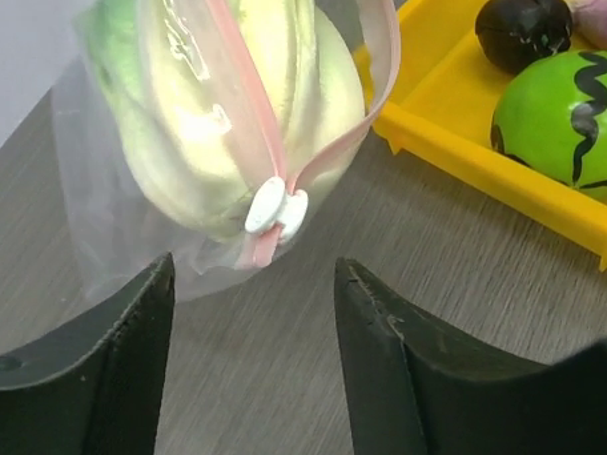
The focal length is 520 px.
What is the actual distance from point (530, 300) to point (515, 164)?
79 mm

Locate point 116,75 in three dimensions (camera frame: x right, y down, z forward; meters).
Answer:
(-0.062, -0.051, 0.169)

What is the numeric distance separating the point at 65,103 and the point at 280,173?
0.55 metres

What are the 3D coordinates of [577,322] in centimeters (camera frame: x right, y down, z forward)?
(14.4, 5.0, 28.6)

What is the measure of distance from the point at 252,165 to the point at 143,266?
0.31 metres

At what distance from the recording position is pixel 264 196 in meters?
0.14

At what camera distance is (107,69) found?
0.17 metres

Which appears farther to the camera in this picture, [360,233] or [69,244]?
[69,244]

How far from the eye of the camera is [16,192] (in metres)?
0.54

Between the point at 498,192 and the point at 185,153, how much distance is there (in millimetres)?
231

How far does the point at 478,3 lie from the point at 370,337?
0.38 metres

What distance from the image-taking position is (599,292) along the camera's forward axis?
11.39 inches

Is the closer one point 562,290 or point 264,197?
point 264,197

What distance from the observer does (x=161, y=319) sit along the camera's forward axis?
0.12 metres

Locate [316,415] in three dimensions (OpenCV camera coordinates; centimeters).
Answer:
(0.7, 10.9, 30.9)

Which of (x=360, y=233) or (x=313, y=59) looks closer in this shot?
(x=313, y=59)

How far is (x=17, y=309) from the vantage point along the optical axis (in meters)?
0.45

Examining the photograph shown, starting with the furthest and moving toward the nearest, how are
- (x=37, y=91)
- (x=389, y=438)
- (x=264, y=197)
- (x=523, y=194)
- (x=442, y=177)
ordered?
1. (x=37, y=91)
2. (x=442, y=177)
3. (x=523, y=194)
4. (x=264, y=197)
5. (x=389, y=438)

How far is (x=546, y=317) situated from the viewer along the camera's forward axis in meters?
0.29

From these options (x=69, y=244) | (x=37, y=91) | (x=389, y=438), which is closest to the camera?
(x=389, y=438)

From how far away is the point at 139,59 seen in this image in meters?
0.15

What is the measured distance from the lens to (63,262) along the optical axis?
457 mm

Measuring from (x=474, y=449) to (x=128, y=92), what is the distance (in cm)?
14.5
